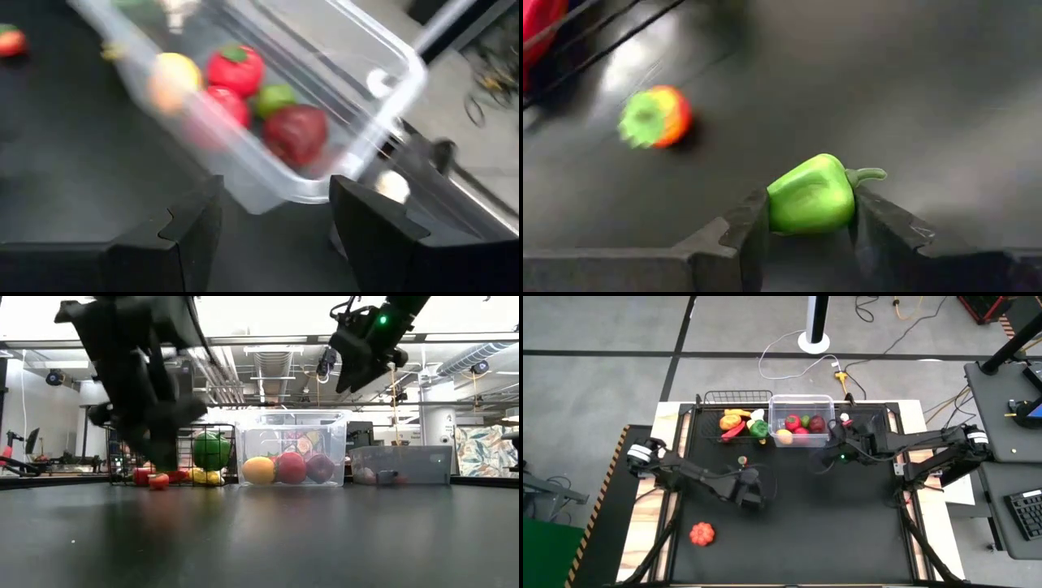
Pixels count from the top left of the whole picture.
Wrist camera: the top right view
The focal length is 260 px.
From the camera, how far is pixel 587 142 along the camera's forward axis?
17.2 cm

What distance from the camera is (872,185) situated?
5.41 inches

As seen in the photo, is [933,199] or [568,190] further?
[568,190]

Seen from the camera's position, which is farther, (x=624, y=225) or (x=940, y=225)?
(x=624, y=225)

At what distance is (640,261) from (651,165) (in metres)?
0.14

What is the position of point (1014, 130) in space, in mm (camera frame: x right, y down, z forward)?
(117, -9, 133)

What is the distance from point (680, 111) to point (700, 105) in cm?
2.6

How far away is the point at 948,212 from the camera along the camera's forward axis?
0.13m

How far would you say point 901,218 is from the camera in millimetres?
73

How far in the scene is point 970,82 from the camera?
14.2 centimetres

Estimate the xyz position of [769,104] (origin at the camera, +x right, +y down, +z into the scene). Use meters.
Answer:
(-0.009, -0.026, 0.157)

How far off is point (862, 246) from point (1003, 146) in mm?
102

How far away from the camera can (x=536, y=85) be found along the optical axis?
18.8 centimetres

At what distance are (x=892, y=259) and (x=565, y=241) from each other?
0.19m

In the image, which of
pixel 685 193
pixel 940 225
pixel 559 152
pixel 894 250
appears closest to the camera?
pixel 894 250

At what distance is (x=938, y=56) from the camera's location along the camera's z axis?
0.487 feet

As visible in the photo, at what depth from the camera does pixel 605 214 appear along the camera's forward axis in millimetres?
158

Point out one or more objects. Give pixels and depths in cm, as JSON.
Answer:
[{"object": "green pepper", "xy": [806, 191], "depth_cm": 9.0}]
